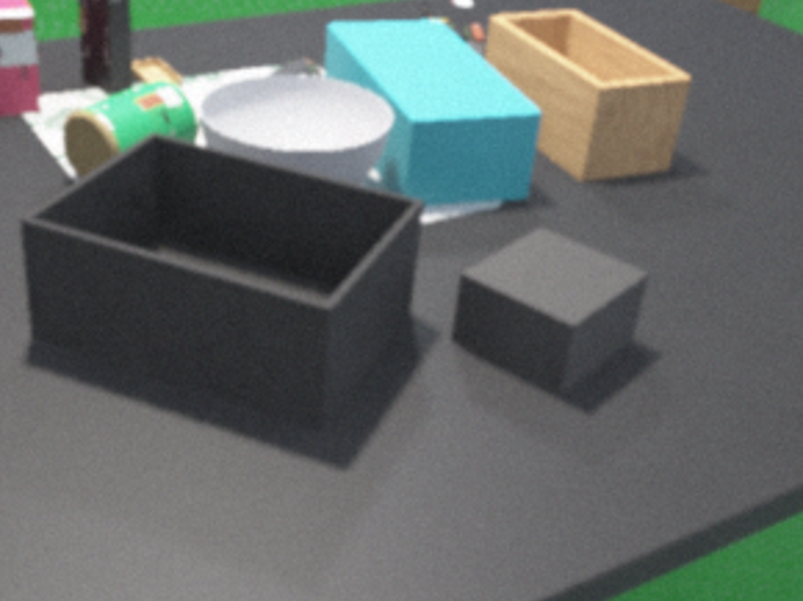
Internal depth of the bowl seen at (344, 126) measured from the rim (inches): 3.2
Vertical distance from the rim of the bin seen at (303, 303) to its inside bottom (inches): 3.6
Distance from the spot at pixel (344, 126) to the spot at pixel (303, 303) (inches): 16.0
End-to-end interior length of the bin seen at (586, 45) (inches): 7.5
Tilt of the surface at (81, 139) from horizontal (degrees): 90
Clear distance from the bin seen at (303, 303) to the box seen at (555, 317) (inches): 1.6
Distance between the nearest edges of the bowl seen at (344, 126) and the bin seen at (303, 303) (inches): 1.9
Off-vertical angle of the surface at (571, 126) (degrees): 0
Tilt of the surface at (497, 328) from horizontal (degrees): 90
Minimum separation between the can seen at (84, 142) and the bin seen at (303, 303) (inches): 2.9
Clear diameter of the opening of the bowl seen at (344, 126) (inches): 6.6
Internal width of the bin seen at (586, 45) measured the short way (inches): 3.5
